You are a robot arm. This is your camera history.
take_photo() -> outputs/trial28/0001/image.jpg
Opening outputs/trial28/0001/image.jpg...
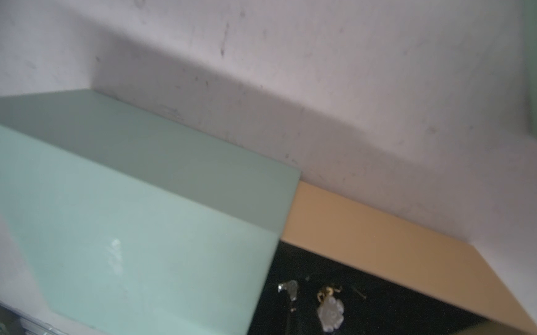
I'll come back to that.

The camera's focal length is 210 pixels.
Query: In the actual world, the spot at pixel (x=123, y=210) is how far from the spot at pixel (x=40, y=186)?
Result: 28mm
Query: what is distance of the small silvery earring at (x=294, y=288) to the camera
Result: 82mm
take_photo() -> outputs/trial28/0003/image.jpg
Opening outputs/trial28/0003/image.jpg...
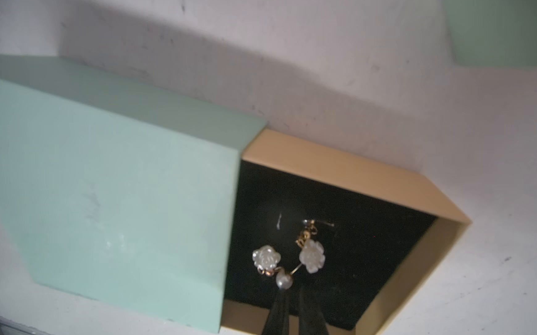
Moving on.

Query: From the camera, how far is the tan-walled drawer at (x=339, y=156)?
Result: 82mm
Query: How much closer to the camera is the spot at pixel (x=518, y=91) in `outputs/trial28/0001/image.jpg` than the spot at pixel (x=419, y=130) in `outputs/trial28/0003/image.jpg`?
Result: 25mm
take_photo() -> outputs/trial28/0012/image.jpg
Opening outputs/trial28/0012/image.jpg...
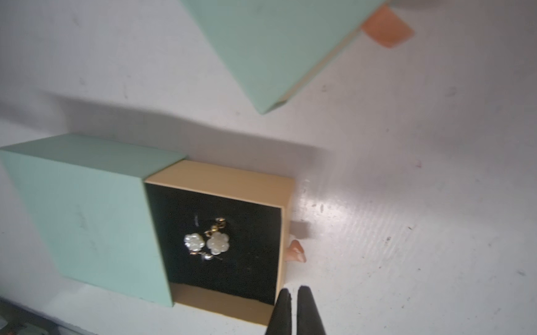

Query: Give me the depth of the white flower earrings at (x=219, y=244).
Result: 128mm
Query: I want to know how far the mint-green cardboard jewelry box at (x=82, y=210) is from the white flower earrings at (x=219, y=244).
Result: 81mm
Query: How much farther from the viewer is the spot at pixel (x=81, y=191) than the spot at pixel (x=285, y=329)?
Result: 53mm
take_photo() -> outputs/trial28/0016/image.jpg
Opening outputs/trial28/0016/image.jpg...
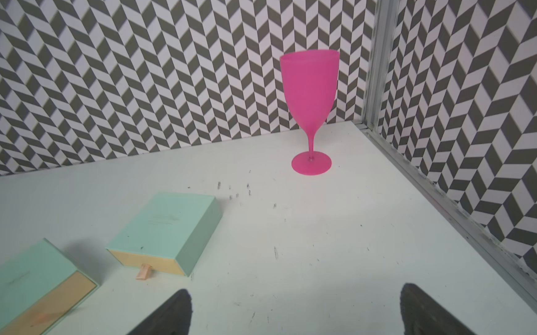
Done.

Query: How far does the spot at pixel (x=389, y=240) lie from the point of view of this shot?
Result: 260mm
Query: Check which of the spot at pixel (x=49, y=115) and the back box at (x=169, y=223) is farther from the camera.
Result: the spot at pixel (x=49, y=115)
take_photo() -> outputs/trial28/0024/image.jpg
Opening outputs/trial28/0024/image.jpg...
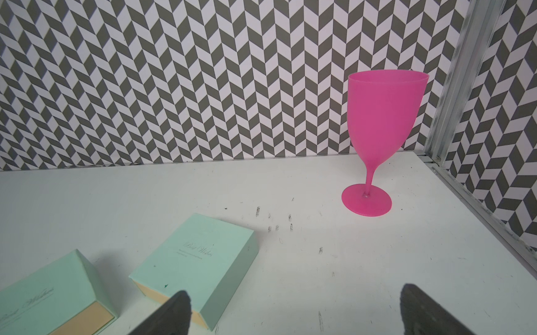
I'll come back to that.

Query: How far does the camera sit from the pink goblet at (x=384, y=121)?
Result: 234mm
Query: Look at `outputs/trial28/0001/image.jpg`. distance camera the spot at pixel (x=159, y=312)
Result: 80mm
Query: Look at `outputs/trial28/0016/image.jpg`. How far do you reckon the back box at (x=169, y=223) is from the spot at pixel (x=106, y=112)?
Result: 373mm
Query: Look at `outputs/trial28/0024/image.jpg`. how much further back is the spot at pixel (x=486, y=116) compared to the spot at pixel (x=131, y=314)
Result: 136mm
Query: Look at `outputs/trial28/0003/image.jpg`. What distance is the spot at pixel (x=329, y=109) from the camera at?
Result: 83mm
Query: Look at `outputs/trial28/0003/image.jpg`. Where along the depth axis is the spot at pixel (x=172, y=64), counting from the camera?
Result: 84mm
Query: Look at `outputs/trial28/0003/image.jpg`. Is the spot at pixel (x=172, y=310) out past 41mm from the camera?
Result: yes
